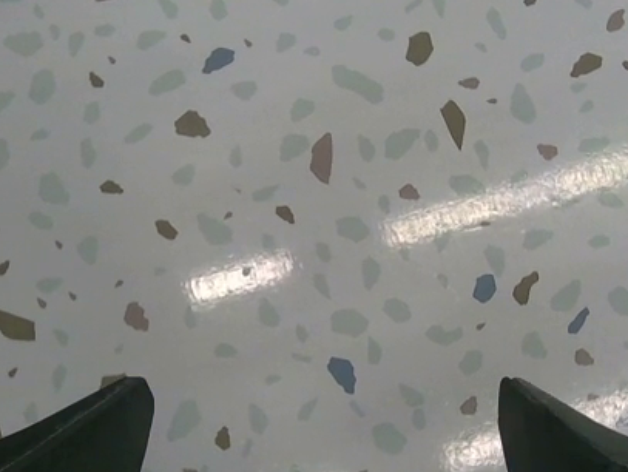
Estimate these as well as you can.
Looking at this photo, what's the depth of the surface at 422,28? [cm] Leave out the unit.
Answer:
33.6
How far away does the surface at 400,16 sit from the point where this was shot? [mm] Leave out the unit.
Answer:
337
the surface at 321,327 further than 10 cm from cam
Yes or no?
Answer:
Yes
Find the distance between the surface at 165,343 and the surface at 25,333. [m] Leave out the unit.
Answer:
0.078
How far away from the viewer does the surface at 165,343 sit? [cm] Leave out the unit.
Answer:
32.8
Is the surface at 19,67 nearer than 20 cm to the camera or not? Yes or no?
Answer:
No
